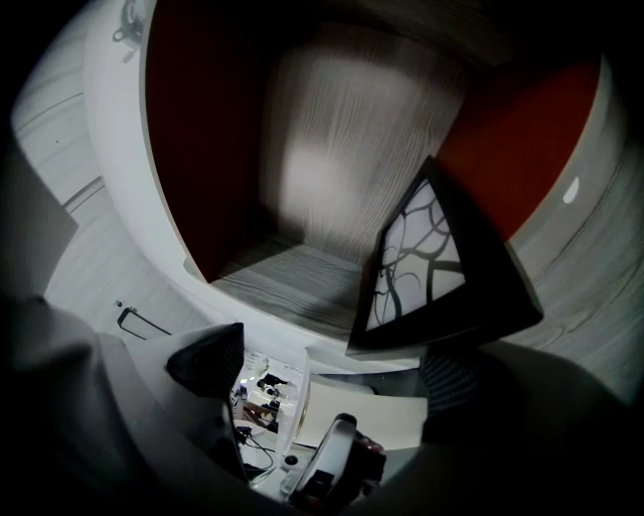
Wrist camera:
**How far into the scene is the surface at (387, 377), counting from the camera?**
Approx. 93.9 cm.

**Is the surface at (205, 231) nearer the camera than the surface at (198, 278) is? Return a boolean.**
True

**How long would a straight line from the surface at (387, 377) to the surface at (408, 175) be?**
Approx. 135.3 cm.

**At what distance from the camera does the surface at (275, 167) appear?**
Approx. 18.1 cm.

